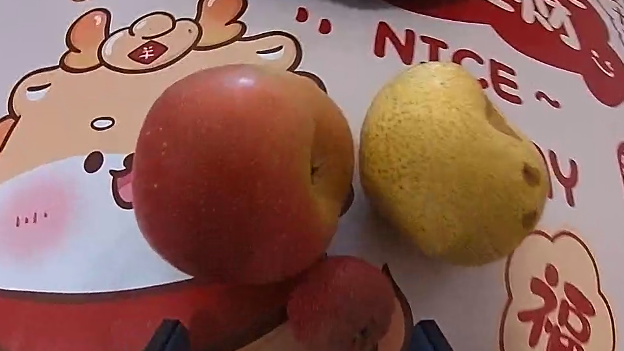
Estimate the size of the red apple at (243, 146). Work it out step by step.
Physical size ≈ 5.9 cm
Edge pixels: (237, 283), (247, 64)
Size in the image = sqrt((247 - 237)^2 + (283 - 64)^2) = 219 px
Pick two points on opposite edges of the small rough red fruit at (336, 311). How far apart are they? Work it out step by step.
Physical size ≈ 3.2 cm
Edge pixels: (300, 343), (382, 273)
Size in the image = sqrt((382 - 300)^2 + (343 - 273)^2) = 108 px
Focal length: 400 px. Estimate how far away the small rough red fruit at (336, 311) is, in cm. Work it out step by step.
Depth = focal length * physical size / size in the image = 400 * 3.2 / 108 = 11.9 cm
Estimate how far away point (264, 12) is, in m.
0.19
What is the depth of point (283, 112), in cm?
9.6
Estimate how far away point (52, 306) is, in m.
0.13
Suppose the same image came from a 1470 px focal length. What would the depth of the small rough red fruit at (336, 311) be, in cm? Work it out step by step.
Depth = focal length * physical size / size in the image = 1470 * 3.2 / 108 = 43.6 cm
